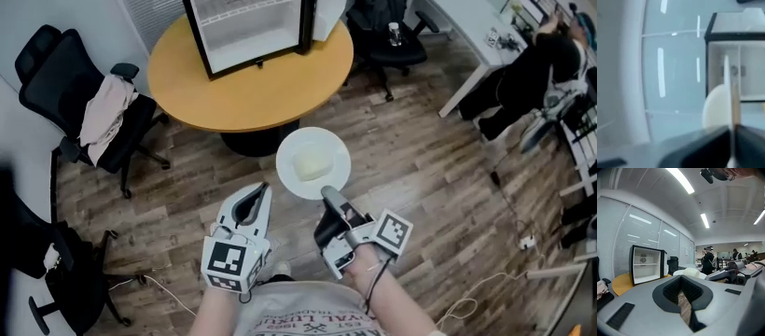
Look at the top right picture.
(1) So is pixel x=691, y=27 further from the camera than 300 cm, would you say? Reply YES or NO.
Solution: NO.
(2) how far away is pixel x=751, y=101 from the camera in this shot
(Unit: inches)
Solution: About 24.2 in.
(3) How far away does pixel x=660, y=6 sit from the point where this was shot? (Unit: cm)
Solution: About 153.5 cm.
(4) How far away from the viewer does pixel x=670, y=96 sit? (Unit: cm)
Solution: About 162.3 cm.
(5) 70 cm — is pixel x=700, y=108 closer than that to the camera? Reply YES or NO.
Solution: NO.
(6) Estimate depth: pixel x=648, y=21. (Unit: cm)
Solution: About 164.0 cm.
